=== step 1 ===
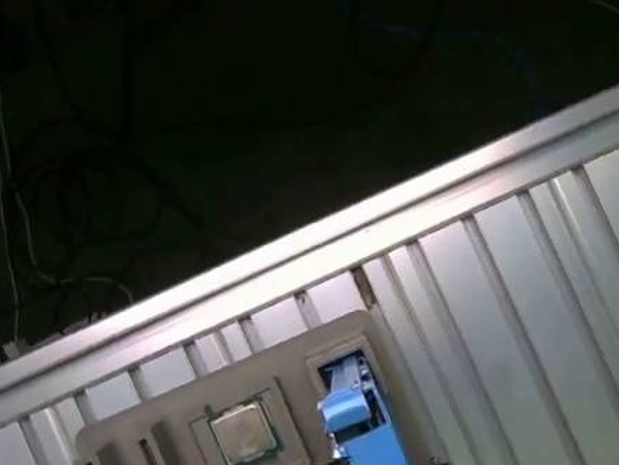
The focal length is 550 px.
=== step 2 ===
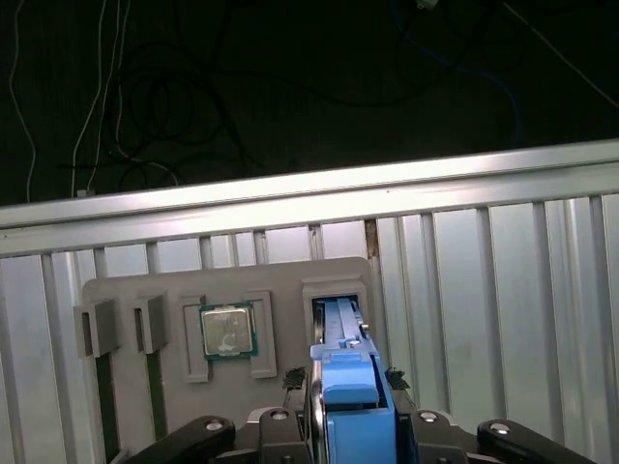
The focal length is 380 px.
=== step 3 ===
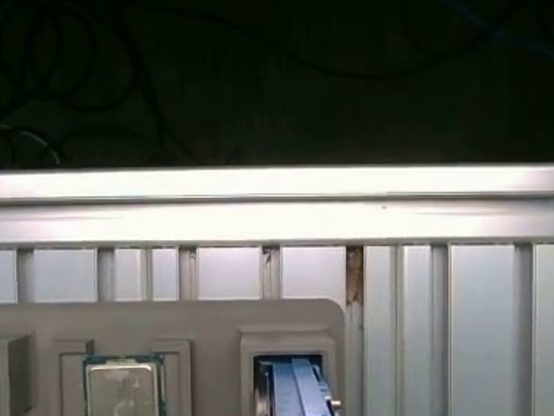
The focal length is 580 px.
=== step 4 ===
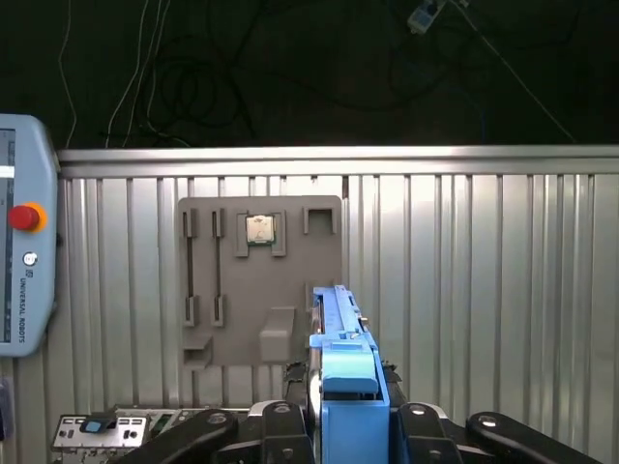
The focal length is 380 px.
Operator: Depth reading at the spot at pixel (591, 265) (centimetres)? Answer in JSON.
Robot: {"estimate_cm": 49.2}
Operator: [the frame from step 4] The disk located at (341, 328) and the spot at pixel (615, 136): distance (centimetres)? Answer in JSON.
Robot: {"estimate_cm": 157.6}
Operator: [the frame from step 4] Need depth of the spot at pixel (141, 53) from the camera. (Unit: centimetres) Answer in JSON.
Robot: {"estimate_cm": 133.1}
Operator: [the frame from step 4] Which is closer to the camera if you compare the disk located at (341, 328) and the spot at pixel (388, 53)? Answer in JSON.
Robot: {"estimate": "disk located at (341, 328)"}
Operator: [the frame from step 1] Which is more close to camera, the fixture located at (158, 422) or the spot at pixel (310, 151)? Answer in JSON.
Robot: {"estimate": "fixture located at (158, 422)"}
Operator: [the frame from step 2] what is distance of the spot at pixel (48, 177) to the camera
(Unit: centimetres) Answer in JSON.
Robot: {"estimate_cm": 115.9}
